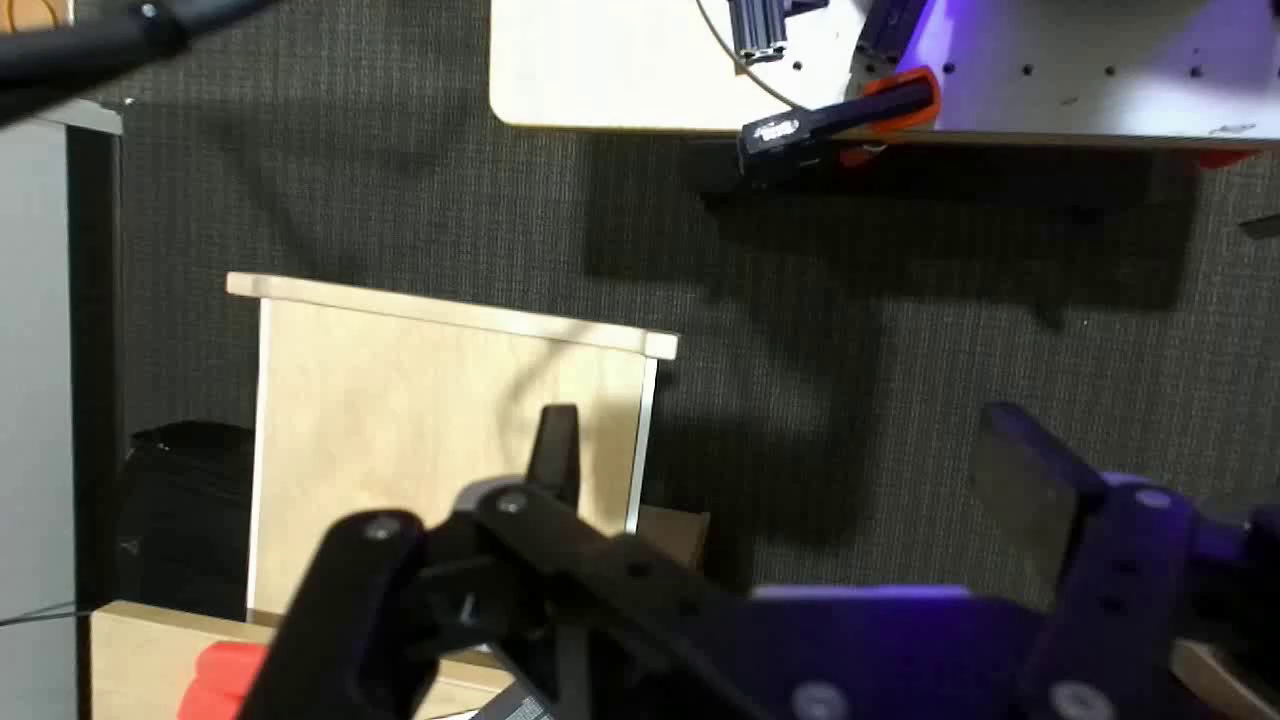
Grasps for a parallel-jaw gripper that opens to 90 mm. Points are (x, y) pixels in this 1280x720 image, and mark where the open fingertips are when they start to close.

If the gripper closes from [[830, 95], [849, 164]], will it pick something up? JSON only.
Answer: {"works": true}

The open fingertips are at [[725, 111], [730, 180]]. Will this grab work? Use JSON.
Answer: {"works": false, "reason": "slips"}

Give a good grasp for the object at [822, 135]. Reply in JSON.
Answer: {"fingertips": [[830, 97], [841, 161]]}

